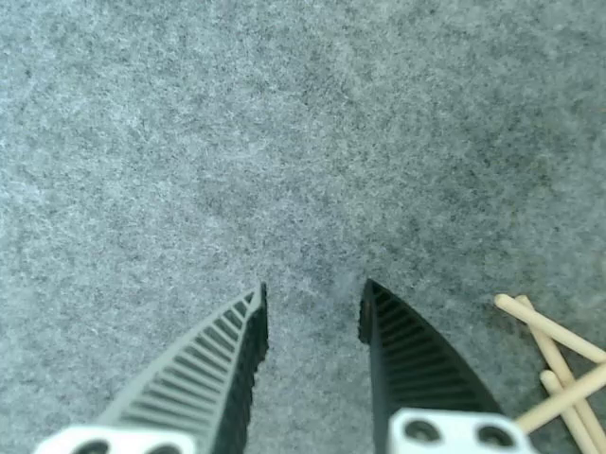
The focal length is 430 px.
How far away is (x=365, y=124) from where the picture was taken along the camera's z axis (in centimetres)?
15.9

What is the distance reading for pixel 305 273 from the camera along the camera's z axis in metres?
0.16

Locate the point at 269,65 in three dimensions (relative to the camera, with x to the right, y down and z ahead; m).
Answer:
(-0.012, -0.059, 0.156)

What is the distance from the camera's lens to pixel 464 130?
16.0 cm

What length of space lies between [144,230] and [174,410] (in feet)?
0.30

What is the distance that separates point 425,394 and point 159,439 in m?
0.05

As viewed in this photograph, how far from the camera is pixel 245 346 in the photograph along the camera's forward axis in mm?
101

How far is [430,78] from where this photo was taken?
158 millimetres

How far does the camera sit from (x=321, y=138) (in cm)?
15.9

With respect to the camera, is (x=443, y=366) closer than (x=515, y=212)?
Yes

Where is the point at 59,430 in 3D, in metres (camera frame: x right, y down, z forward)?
(-0.091, 0.077, 0.161)

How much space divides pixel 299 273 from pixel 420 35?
98mm

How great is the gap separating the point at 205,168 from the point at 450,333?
112mm

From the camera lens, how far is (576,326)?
16.7cm

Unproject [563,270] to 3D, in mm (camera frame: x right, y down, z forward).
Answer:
(101, 16, 165)

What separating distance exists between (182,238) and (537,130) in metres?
0.14

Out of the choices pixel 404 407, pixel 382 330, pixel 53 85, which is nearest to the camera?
pixel 404 407

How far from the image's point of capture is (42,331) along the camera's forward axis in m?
0.16

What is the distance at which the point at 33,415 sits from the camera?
0.16 metres

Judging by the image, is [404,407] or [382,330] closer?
[404,407]

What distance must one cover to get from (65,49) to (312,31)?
0.09 m

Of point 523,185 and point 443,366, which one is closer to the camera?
point 443,366

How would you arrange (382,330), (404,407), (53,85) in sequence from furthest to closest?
(53,85) > (382,330) > (404,407)
